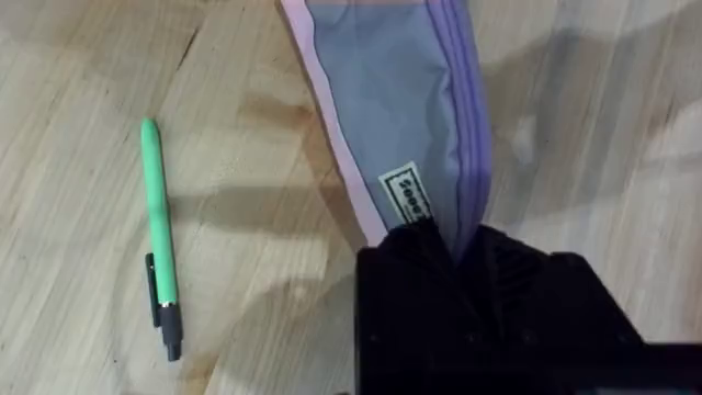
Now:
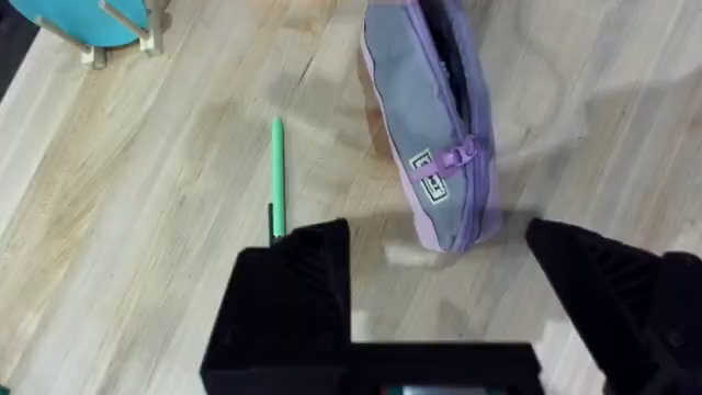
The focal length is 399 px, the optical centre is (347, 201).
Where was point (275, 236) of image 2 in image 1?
[162, 304]
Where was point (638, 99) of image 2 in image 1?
[601, 94]
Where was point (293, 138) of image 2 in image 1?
[177, 150]
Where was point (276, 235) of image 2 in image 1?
[164, 301]
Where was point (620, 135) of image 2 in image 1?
[587, 136]
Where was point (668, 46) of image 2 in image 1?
[623, 35]
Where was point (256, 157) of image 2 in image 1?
[117, 181]
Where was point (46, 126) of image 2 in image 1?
out of view
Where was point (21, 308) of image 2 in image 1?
out of view
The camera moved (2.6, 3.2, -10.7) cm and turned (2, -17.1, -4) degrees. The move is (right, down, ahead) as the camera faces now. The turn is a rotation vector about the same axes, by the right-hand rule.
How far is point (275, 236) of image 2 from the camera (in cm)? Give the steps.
In image 1: (162, 304)
Lens distortion: small
With the camera's turn undone = (162, 304) rotated by (-2, 17.1, 4) degrees = (285, 301)
Parallax in y = 301 - 236 = 65 px
Pixels from centre = 301 - 201 = 100 px
Depth = (focal length * move down - pixels from centre * move ahead) / parallax = (399 * 3.2 - 100 * (-10.7)) / 65 = (1276.8 - (-1070)) / 65 = 2346.8 / 65 = 36.1 cm
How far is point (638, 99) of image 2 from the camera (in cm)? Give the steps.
In image 1: (601, 94)
Lens distortion: small
With the camera's turn undone = (601, 94) rotated by (-2, 17.1, 4) degrees = (821, 107)
Parallax in x = 821 - 638 = 183 px
Pixels from centre = 821 - 347 = 474 px
Depth = (focal length * move right - pixels from centre * move ahead) / parallax = (399 * 2.6 - 474 * (-10.7)) / 183 = (1037.4 - (-5071.8)) / 183 = 6109.2 / 183 = 33.4 cm
